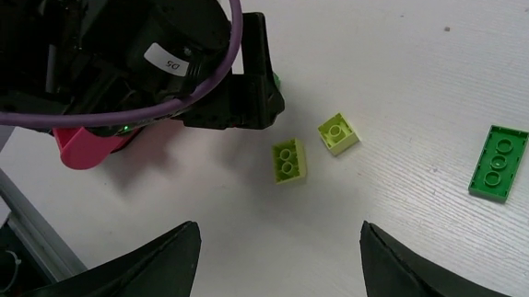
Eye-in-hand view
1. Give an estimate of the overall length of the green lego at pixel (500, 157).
Approximately 6.6 centimetres
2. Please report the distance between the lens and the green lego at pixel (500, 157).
Approximately 32.0 centimetres
